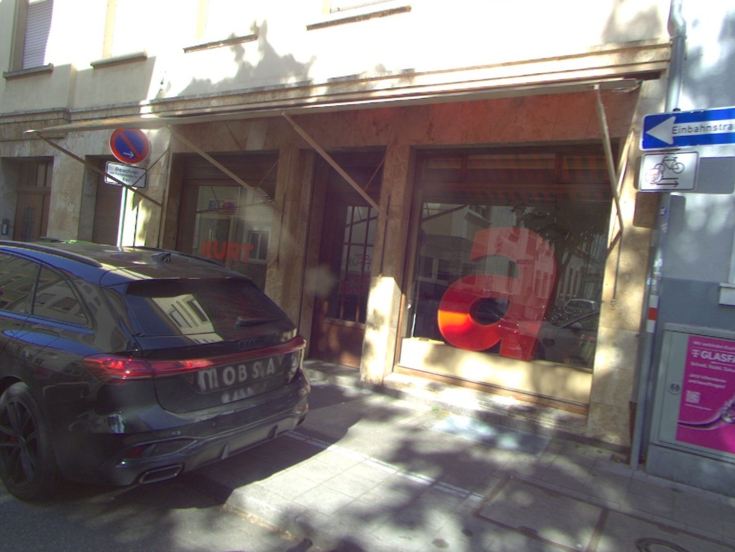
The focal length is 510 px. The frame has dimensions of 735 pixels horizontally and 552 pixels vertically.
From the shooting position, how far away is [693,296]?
4372 mm

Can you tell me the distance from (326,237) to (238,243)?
1801 mm

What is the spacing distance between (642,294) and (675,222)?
668 millimetres

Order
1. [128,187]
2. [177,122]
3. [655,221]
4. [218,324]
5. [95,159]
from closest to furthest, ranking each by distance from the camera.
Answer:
1. [218,324]
2. [655,221]
3. [177,122]
4. [128,187]
5. [95,159]

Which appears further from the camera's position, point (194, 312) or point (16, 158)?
point (16, 158)

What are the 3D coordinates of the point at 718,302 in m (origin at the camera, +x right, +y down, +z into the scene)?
(2.97, 0.22, 4.27)

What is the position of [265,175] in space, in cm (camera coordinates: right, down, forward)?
(-146, -138, 743)

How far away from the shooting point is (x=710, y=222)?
4.38 metres

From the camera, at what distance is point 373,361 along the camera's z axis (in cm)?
605

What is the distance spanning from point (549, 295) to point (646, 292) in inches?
43.5

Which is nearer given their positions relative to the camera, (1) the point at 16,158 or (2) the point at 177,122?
(2) the point at 177,122

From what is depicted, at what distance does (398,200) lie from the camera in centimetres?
598

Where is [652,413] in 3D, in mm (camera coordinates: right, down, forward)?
(2512, 1163, 4449)

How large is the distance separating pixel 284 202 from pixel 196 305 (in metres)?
3.82

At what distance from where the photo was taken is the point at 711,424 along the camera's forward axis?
3.96m

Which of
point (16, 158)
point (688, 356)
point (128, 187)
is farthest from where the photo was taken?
point (16, 158)

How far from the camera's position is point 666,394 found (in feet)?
13.6

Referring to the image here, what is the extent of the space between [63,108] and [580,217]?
10.1 metres

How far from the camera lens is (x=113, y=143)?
821 cm

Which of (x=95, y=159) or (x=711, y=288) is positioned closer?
(x=711, y=288)

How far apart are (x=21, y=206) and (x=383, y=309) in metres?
9.77

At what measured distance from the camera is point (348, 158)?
21.9ft

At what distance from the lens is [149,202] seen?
809 cm
